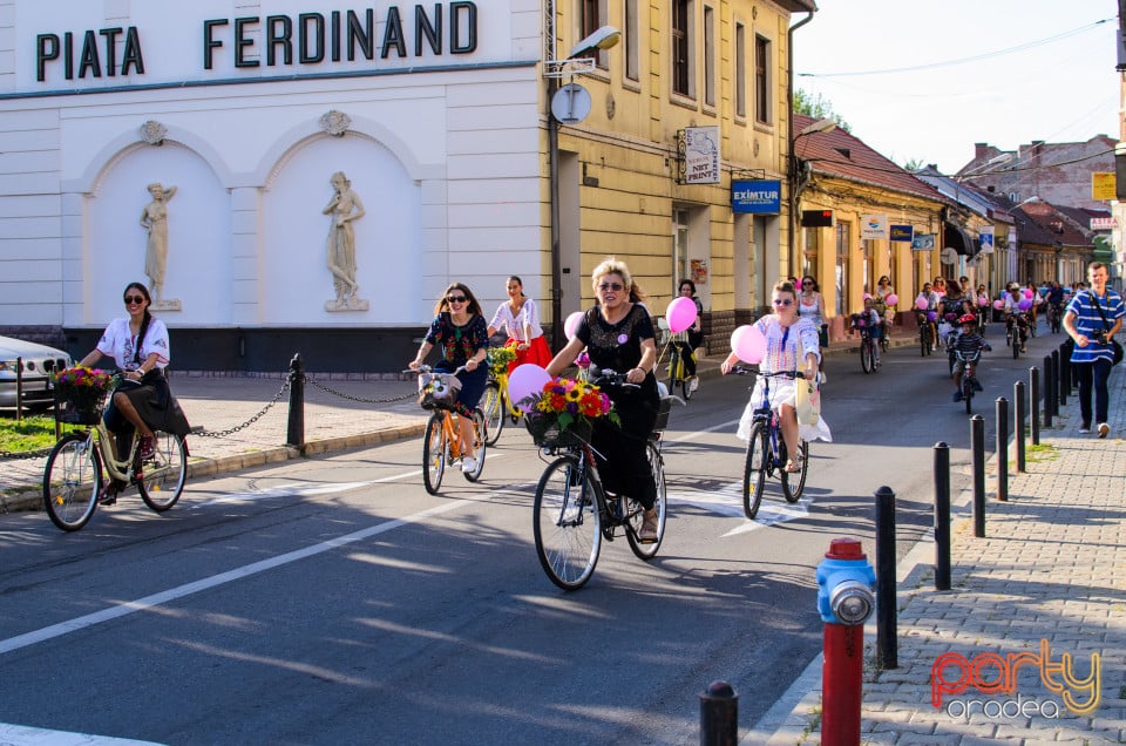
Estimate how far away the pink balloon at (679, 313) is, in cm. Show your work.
Edges: (679, 296), (679, 333)
Actual size ≈ 32.7 cm
Apparent size = 333 - 296 = 37 px
Focal length ≈ 1310 px
Distance = focal length * actual size / apparent size = 1310 * 32.7 / 37 = 1157.8 cm
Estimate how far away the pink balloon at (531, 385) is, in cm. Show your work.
Edges: (542, 367), (512, 403)
Actual size ≈ 26.4 cm
Apparent size = sqrt((542 - 512)^2 + (403 - 367)^2) = 47 px
Distance = focal length * actual size / apparent size = 1310 * 26.4 / 47 = 735.8 cm
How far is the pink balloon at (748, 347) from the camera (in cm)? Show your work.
Edges: (748, 324), (748, 364)
Actual size ≈ 30.9 cm
Apparent size = 364 - 324 = 40 px
Distance = focal length * actual size / apparent size = 1310 * 30.9 / 40 = 1012.0 cm
